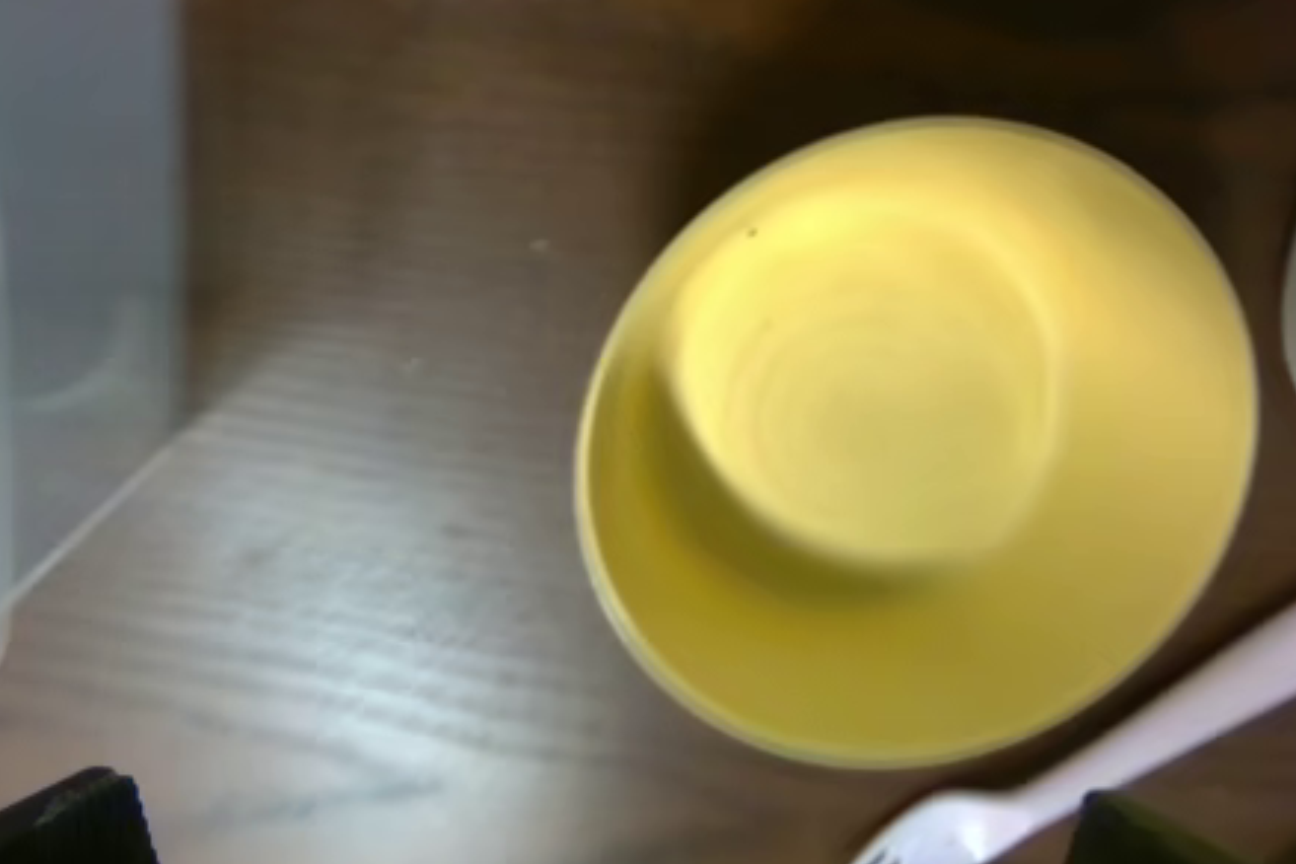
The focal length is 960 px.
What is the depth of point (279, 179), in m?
0.194
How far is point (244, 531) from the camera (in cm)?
22.2
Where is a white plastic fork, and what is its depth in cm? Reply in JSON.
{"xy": [960, 827], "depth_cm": 24.6}
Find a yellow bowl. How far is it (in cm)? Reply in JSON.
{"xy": [918, 424], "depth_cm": 21.1}
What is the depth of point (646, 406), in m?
0.204
